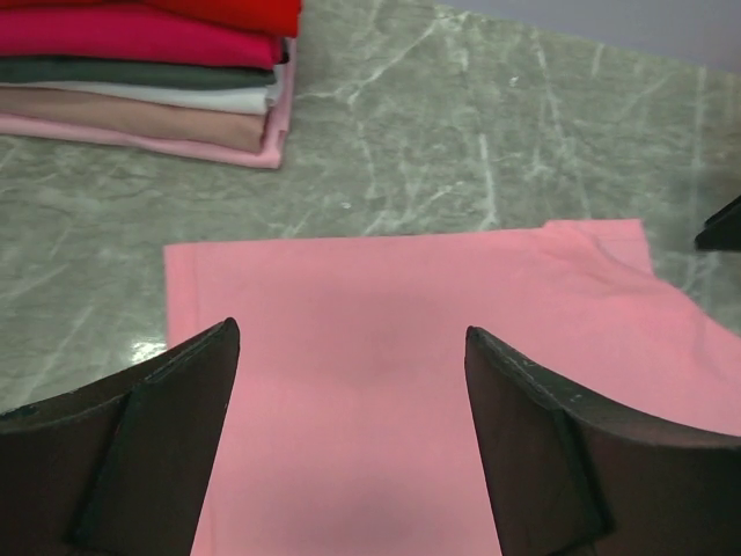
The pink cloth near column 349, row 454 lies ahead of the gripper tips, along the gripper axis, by 3.9 centimeters.
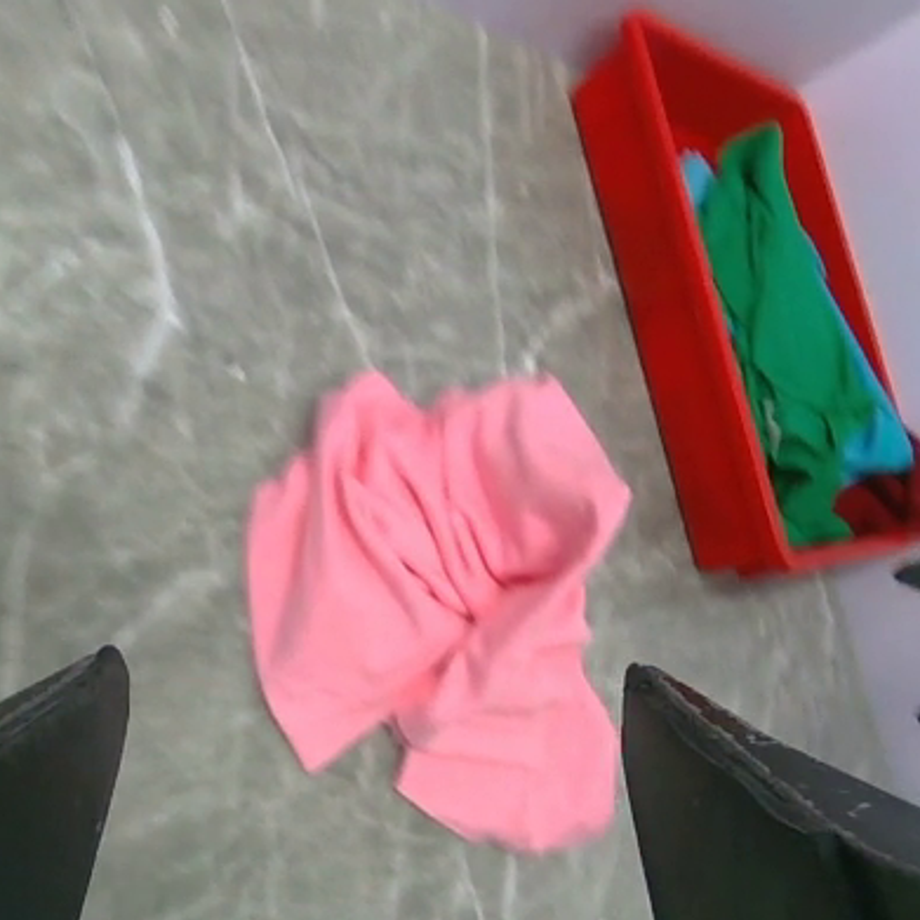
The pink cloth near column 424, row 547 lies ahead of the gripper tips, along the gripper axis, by 22.0 centimeters.
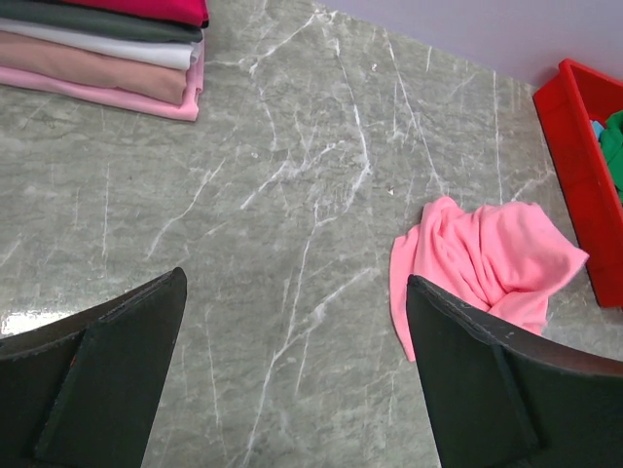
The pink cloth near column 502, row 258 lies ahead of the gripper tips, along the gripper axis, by 17.7 centimeters.
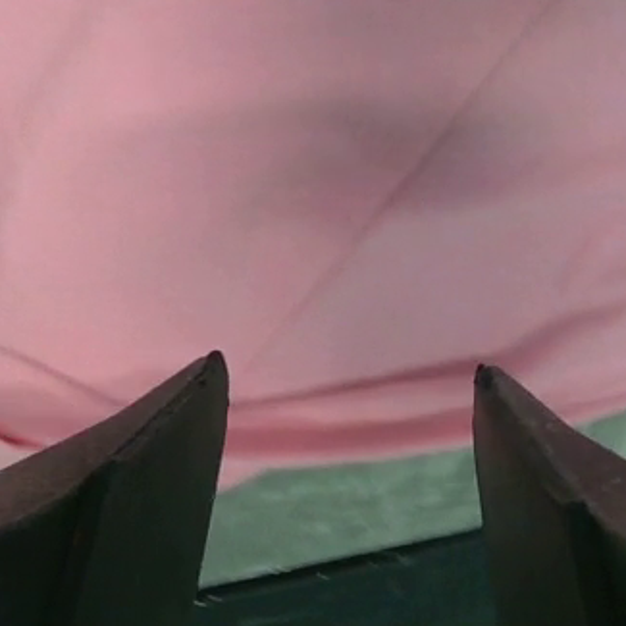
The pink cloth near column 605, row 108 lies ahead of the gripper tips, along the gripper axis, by 10.6 centimeters.
